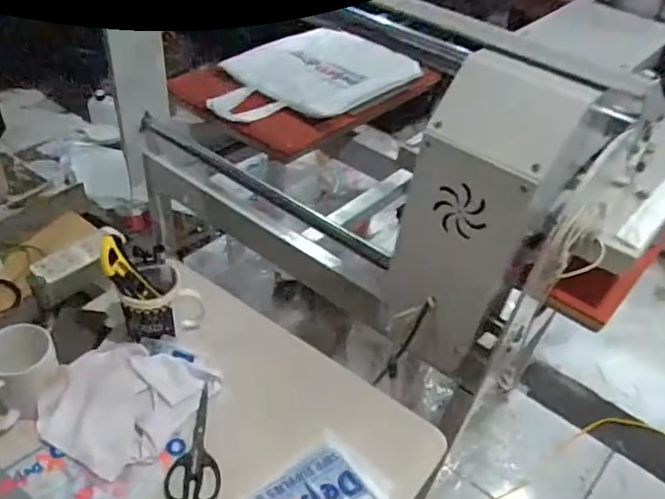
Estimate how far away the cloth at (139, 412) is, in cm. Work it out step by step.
Edge pixels: (203, 361), (98, 477)
Actual size ~ 20.1 cm
Apparent size = sqrt((203 - 98)**2 + (477 - 361)**2) = 156 px
Focal length ~ 570 px
Distance from the camera = focal length * actual size / apparent size = 570 * 20.1 / 156 = 73.4 cm
